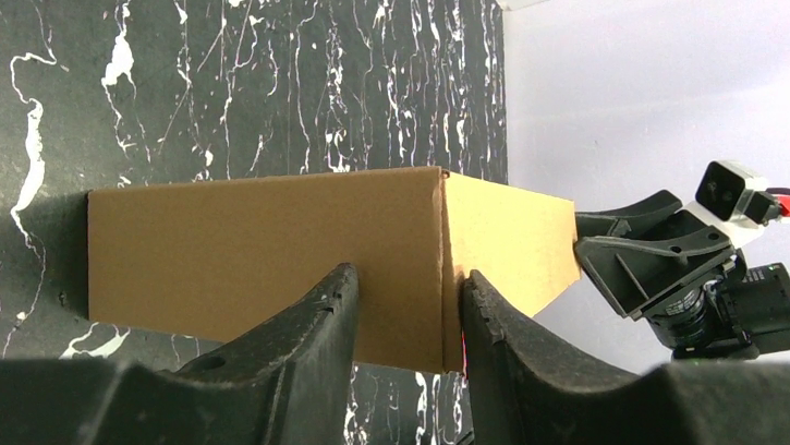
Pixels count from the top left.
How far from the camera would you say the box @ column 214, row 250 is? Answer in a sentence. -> The distance from the camera to the box is 178 millimeters.
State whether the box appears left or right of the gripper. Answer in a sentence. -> The box lies to the gripper's left.
